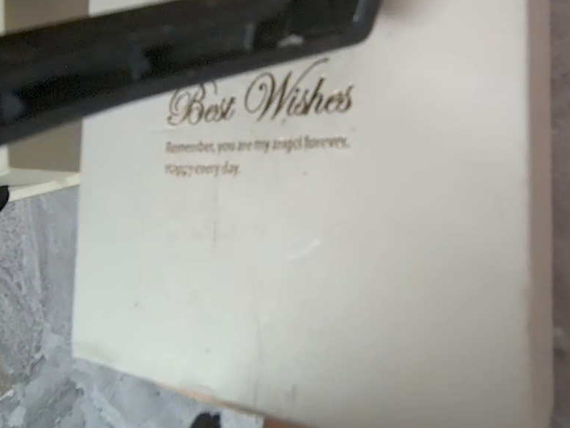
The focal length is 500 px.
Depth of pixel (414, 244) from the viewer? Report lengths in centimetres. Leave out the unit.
7.5
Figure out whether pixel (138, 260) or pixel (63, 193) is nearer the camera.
pixel (138, 260)
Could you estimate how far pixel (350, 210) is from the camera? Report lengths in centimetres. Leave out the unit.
8.1
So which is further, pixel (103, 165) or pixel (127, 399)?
pixel (127, 399)
